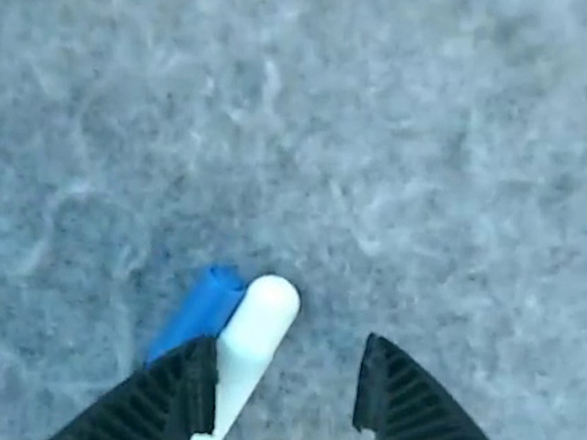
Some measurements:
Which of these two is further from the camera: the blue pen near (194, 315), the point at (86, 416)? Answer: the blue pen near (194, 315)
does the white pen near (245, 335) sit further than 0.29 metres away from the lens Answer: no
